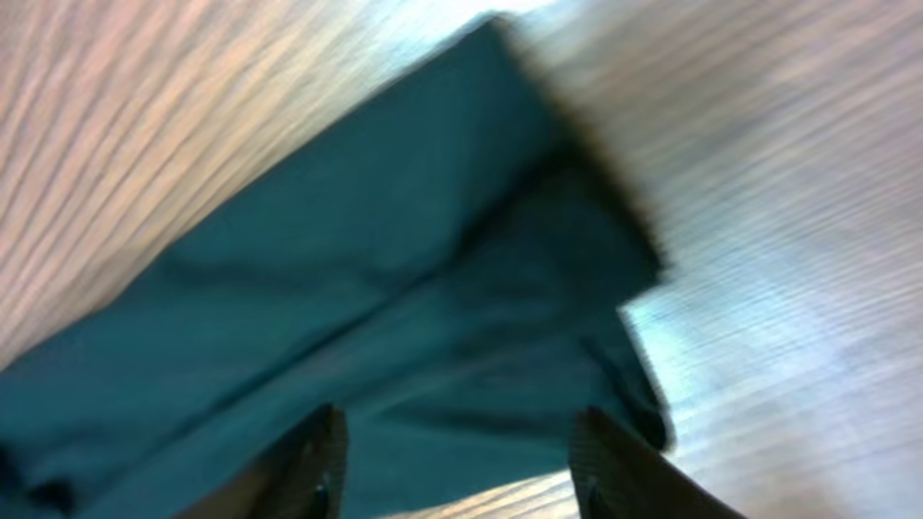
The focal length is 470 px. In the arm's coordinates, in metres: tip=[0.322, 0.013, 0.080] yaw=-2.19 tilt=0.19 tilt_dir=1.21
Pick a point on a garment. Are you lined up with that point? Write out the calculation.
Garment: pixel (398, 286)
Where the gripper would land: (501, 247)
Offset right in the picture ≈ -0.039 m
Offset up in the picture ≈ -0.021 m
Picture right, in the arm's axes = (cos(yaw), sin(yaw)) = (cos(-2.19), sin(-2.19)) = (-0.580, -0.814)
Picture up, in the arm's axes = (-sin(yaw), cos(yaw)) = (0.814, -0.580)
Move = offset right · picture right + offset up · picture up = -0.039 · (-0.580, -0.814) + (-0.021) · (0.814, -0.580) = (0.006, 0.044) m
New position = tip + move = (0.322, 0.013) + (0.006, 0.044) = (0.328, 0.057) m
Length of the move = √(0.006² + 0.044²) = 0.044 m
Lined up (within 0.02 m)? 0.044 ≥ 0.02, so no
